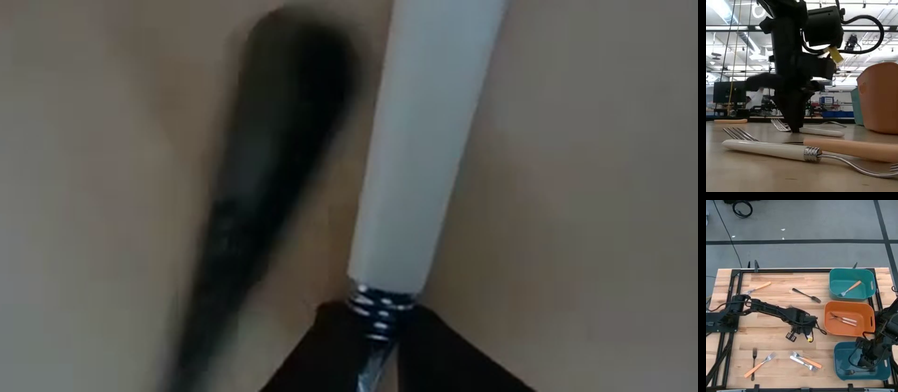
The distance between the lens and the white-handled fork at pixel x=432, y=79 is 9.7 cm.
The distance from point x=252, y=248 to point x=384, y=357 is 3.0 cm.
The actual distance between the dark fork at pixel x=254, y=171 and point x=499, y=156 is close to 4.1 cm.
